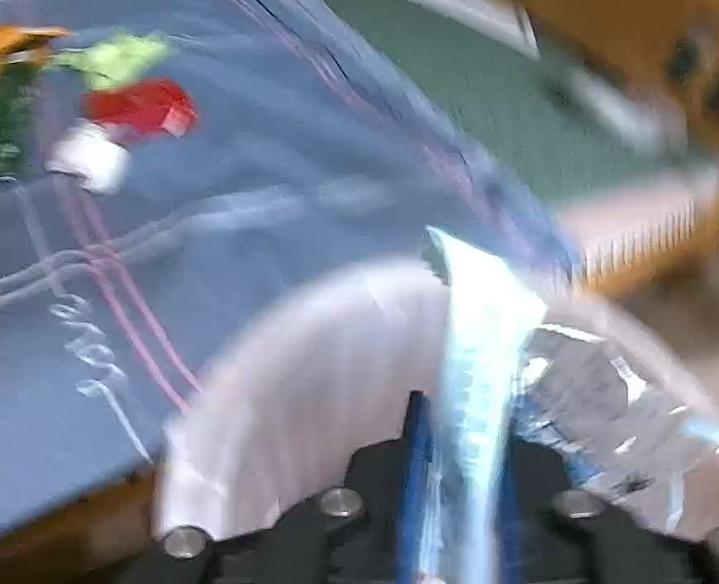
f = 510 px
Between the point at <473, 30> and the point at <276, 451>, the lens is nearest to the point at <276, 451>.
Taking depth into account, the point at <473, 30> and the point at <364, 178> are 78.0 cm apart.
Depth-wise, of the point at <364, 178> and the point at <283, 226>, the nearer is the point at <283, 226>.
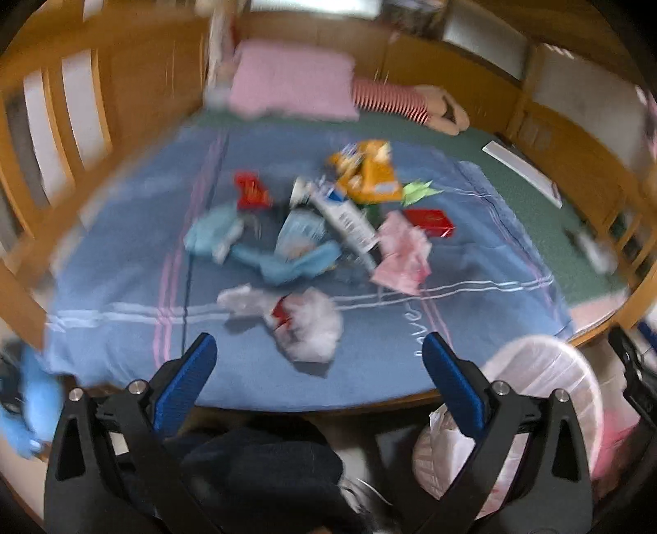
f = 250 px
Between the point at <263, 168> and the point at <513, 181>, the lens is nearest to the point at <263, 168>.
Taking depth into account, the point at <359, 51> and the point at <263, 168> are 116.5 cm apart.
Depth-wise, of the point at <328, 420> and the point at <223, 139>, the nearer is the point at <328, 420>.
